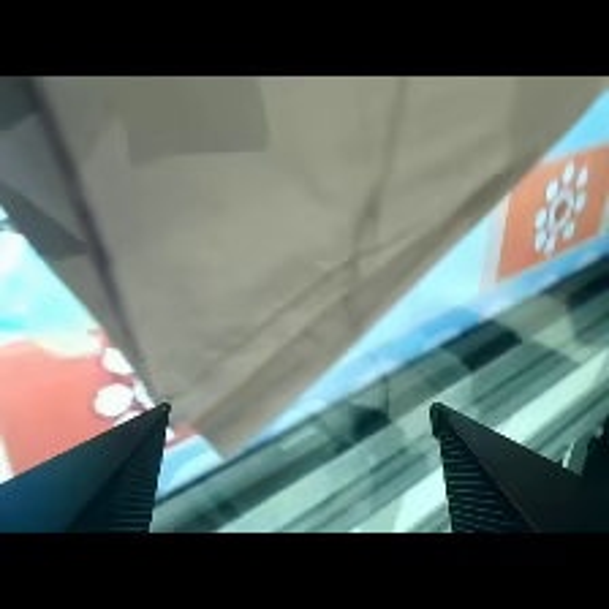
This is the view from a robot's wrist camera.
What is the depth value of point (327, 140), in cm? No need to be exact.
24 centimeters

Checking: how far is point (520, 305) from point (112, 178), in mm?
296 millimeters

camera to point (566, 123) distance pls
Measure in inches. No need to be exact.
14 inches

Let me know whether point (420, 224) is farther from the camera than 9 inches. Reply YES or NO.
YES

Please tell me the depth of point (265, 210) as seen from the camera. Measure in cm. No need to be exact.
23 centimeters

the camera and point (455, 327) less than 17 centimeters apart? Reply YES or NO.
NO

